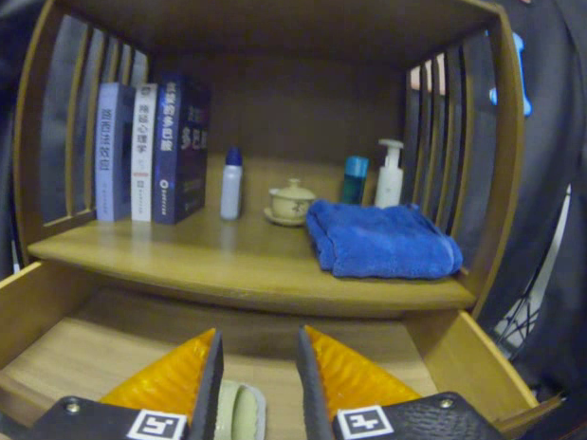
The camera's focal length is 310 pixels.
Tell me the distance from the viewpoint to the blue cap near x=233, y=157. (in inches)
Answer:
The depth of the blue cap near x=233, y=157 is 20.4 in.
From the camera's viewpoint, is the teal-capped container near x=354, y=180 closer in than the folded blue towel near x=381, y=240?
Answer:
No
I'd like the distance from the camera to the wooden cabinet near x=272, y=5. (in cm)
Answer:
In camera coordinates, the wooden cabinet near x=272, y=5 has a depth of 31.3 cm.
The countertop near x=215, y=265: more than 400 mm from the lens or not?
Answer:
No
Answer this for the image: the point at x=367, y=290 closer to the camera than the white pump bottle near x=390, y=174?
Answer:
Yes
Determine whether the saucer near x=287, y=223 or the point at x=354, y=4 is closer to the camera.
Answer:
Checking the saucer near x=287, y=223 against the point at x=354, y=4, the one with less depth is the point at x=354, y=4.
